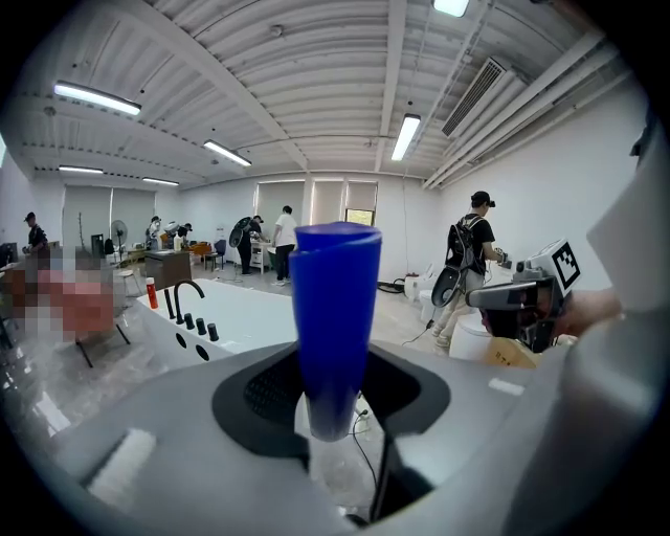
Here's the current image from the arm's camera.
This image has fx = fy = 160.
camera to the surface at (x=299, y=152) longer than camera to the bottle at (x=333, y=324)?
Yes
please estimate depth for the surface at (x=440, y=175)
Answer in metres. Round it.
Somewhere near 2.64 metres.
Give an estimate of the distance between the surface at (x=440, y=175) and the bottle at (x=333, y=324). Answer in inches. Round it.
Somewhere around 155 inches.
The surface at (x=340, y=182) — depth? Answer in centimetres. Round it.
Around 392 centimetres.
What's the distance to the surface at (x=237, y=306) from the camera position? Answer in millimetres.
It's about 1138 millimetres away.
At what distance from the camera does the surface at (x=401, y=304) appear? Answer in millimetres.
Looks like 2842 millimetres.
